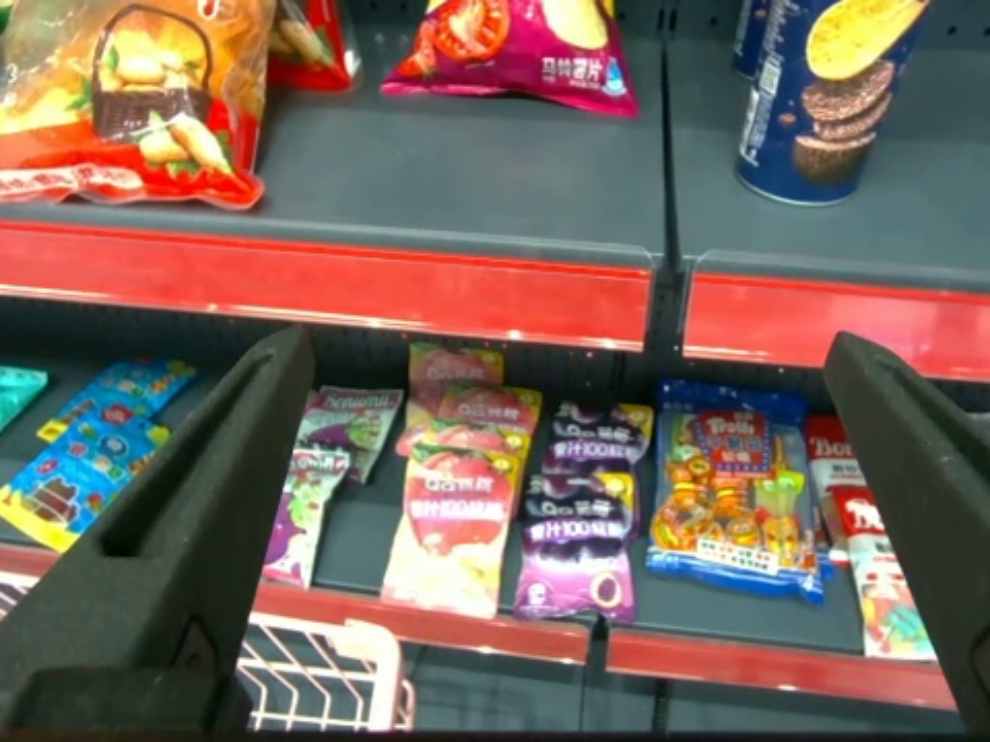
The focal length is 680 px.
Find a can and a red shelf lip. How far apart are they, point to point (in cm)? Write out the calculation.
Can: pixel (838, 42), depth: about 31.1 cm
Red shelf lip: pixel (489, 297), depth: about 33.8 cm
Offset in the image plane: about 19.8 cm
Depth offset = 33.8 - 31.1 = 2.7 cm
Straight-line distance = sqrt(offset in the image plane^2 + depth offset^2) = sqrt(19.8^2 + 2.7^2) = 20.0 cm
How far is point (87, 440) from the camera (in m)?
0.755
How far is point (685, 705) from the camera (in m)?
0.685
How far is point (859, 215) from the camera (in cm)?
35.7
